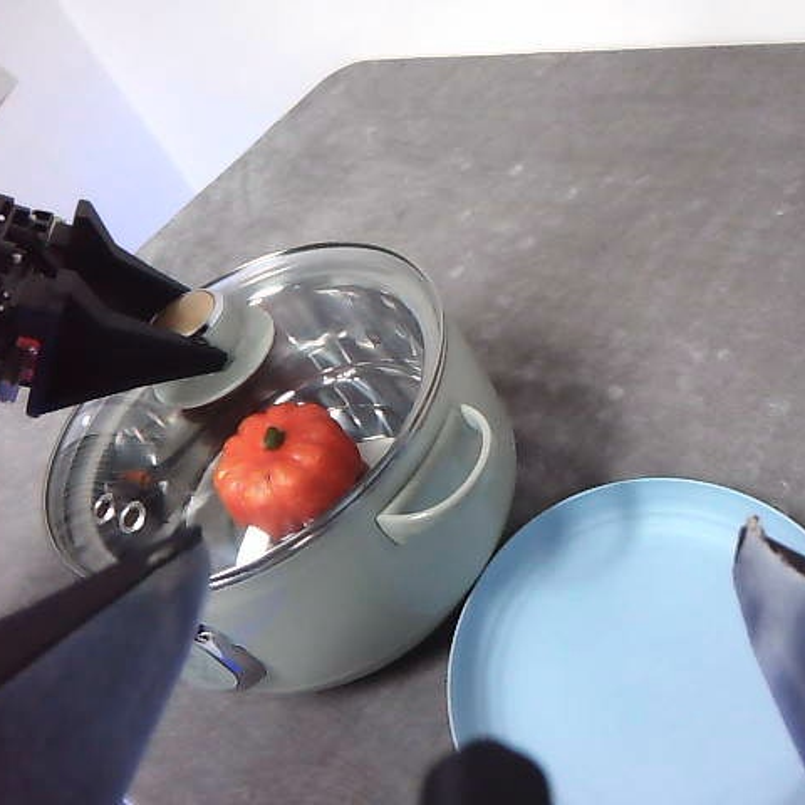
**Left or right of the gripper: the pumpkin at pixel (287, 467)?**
left

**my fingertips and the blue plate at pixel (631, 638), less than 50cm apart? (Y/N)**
Y

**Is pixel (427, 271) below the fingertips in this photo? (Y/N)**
N

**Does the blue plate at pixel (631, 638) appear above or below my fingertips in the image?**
below

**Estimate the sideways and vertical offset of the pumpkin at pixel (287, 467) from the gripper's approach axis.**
left 0.101m / down 0.111m

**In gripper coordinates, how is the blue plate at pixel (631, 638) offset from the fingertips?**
right 0.081m / down 0.184m / forward 0.204m

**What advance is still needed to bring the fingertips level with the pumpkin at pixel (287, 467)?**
0.256m

